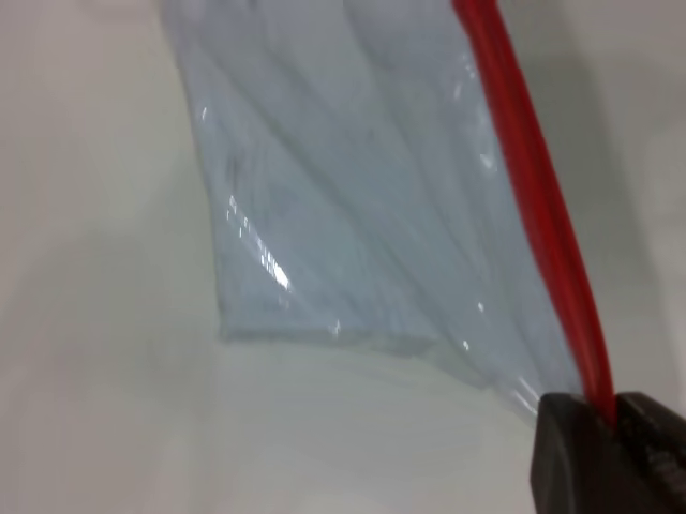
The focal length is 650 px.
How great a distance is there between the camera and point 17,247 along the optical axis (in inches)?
12.84

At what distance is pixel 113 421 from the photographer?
0.894ft

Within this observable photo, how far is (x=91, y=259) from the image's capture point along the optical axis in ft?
0.983

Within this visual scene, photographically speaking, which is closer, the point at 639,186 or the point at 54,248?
the point at 639,186

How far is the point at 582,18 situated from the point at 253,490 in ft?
0.652

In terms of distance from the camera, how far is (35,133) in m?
0.343

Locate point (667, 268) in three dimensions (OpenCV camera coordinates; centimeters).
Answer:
(9.5, 0.2, 19.0)

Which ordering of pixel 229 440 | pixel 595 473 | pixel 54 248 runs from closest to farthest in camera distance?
pixel 595 473, pixel 229 440, pixel 54 248

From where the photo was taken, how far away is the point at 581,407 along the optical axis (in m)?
0.116

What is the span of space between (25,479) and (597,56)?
0.284m

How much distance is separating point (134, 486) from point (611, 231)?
7.88 inches

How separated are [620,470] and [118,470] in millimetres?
220

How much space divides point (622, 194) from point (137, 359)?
7.69 inches

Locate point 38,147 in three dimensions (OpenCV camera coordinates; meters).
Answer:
(-0.154, -0.059, 0.339)

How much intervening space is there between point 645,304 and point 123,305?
20.5cm

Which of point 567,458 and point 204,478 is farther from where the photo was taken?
point 204,478

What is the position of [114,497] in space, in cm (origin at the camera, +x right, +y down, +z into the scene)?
(-8.9, 9.4, 26.4)

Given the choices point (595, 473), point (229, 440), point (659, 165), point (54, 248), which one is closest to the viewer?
point (595, 473)

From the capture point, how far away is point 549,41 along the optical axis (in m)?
0.222

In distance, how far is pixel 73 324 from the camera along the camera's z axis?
295mm

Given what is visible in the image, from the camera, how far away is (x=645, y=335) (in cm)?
18.8

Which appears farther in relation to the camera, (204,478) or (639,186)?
(204,478)

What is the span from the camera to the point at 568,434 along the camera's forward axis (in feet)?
0.346
